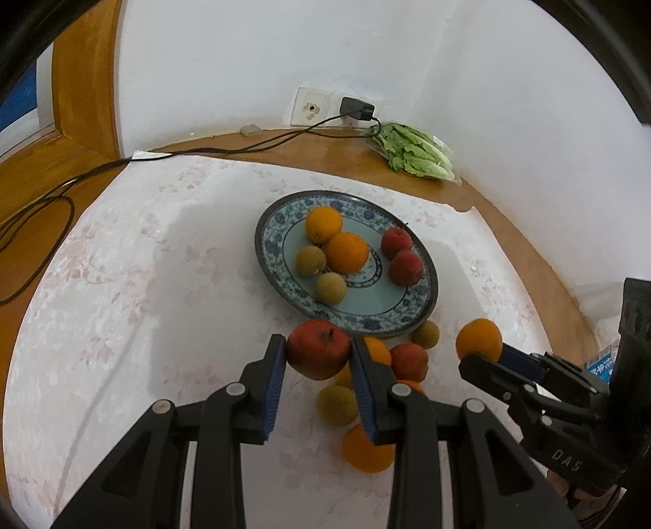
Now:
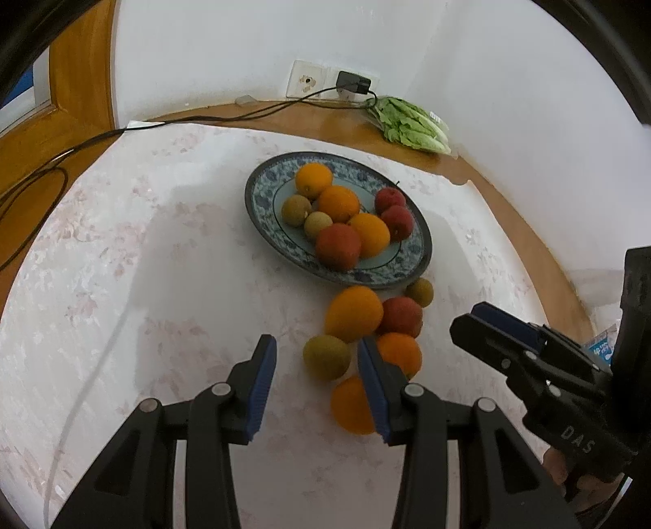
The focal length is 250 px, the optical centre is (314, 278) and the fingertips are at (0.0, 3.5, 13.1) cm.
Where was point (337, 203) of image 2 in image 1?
[347, 252]
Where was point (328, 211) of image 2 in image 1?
[339, 261]
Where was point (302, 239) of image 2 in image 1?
[312, 288]
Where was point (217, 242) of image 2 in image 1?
[228, 290]
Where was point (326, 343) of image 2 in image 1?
[338, 392]
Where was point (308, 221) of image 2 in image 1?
[321, 273]
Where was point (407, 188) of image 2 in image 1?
[413, 222]
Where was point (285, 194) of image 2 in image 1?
[295, 239]
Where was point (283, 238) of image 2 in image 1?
[294, 287]
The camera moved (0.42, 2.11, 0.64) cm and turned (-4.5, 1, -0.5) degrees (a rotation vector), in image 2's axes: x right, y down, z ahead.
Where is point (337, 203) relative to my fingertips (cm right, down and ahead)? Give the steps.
Same point in image 1: (347, 252)
Lens distortion: too large to triangulate
Depth by eye: about 19.1 cm
Right of the camera: about 1.8 cm
Down from the camera: about -5.9 cm
From the fingertips = (right, down, depth) - fingertips = (1.8, -5.9, 19.1) - (0.0, 3.5, 13.1) = (1.8, -9.4, 6.0) cm
If I closed now, would that point be between the fingertips? no
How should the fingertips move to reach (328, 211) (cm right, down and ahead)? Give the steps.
Same point in image 1: (339, 261)
Lens distortion: small
With the camera's turn undone = (339, 261) rotated by (4.5, -1, 0.5) degrees = (335, 241)
Shift in y = 241 - 211 = 30 px
Pixels from centre = 241 - 278 = -37 px
Depth = (focal length * move down - pixels from centre * move ahead) / shift = (250 * 2.11 - (-37) * 0.64) / 30 = (527.5 - (-23.68)) / 30 = 551.18 / 30 = 18.4 cm
Right of the camera = (x - centre x) * depth / focal length = (328 - 314) * 18.4 / 250 = 1.0 cm
Down from the camera = (y - centre y) * depth / focal length = (211 - 278) * 18.4 / 250 = -4.9 cm
From the fingertips = (right, down, depth) - fingertips = (1.0, -4.9, 18.4) - (0.0, 3.5, 13.1) = (1.0, -8.4, 5.3) cm
If I closed now, would that point be between the fingertips? no
